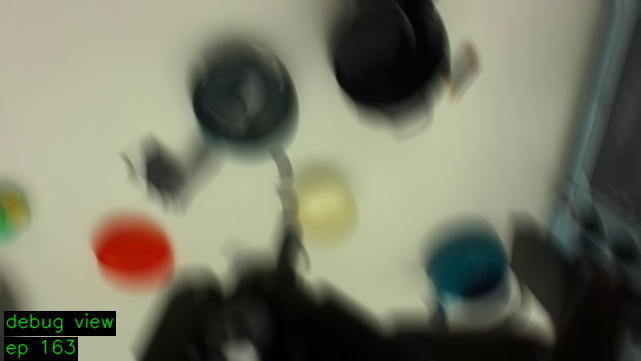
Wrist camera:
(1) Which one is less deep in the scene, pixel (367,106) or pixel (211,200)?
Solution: That would be pixel (367,106).
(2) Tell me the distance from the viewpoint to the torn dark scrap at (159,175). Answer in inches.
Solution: I'd estimate 18.7 inches.
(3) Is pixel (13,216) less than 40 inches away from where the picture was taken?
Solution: yes
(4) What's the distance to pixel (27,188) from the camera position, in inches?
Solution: 18.6 inches or so.
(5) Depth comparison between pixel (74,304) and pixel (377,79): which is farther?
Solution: My answer is pixel (74,304).
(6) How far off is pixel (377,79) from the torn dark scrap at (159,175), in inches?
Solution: Straight line: 11.3 inches.
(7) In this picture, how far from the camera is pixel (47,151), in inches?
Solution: That's 17.9 inches.
